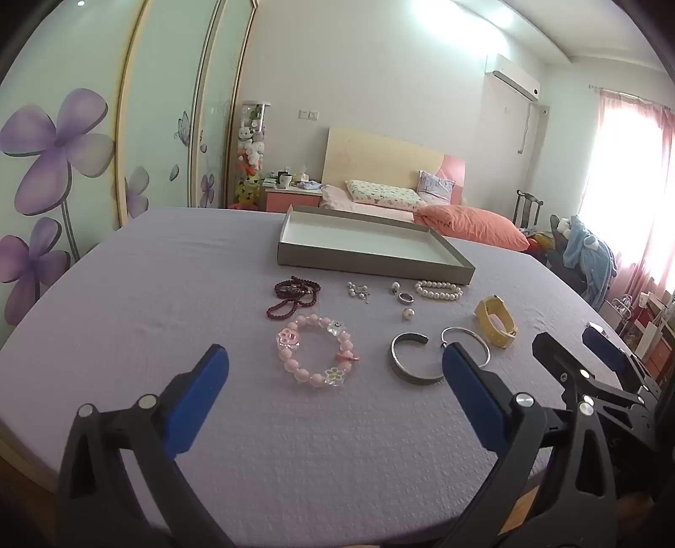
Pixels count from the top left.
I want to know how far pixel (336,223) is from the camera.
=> Roughly 54.6 cm from the viewpoint.
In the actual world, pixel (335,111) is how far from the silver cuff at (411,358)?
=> Around 237.3 cm.
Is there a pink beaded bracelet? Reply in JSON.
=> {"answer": "yes"}
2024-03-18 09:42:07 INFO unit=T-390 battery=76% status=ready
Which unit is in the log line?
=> The unit is T-390.
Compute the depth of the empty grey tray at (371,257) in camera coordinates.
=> It's 37.2 cm away.
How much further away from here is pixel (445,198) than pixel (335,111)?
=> By about 33.1 cm.
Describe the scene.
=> Several pieces of jewellery, including beaded bracelets and metal bangles, lie on a grey cloth-covered surface near a shallow tray. Black robotic grippers with blue pads reach in from the bottom and right. Behind them is a bedroom with a bed, a wall-mounted air conditioner and sliding doors decorated with purple flowers.
